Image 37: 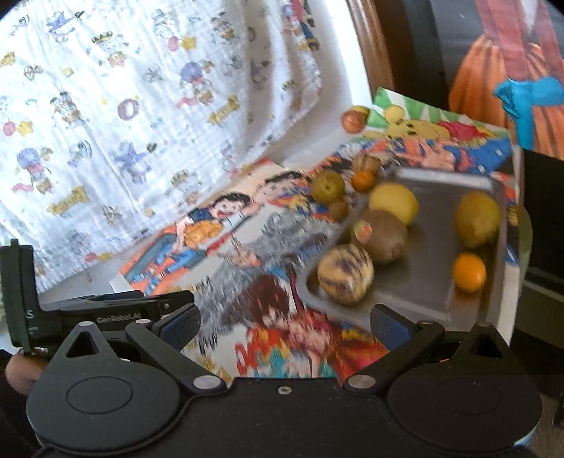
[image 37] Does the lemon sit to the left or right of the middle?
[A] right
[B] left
[A] right
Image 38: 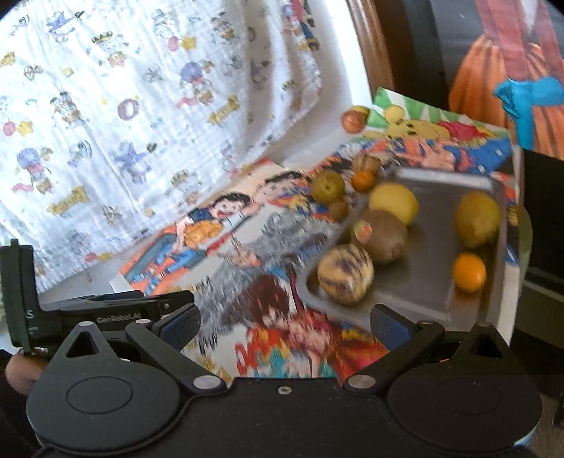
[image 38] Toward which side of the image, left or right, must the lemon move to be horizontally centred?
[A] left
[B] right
[A] left
